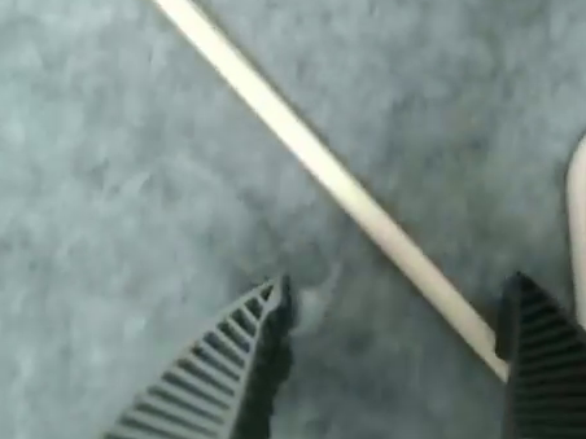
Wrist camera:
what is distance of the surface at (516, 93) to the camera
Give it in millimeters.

133

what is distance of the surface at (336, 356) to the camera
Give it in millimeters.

134

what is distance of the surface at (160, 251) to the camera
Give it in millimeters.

136

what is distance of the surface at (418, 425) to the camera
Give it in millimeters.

133

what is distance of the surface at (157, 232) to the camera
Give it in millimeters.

136

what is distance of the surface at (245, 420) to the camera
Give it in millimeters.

94

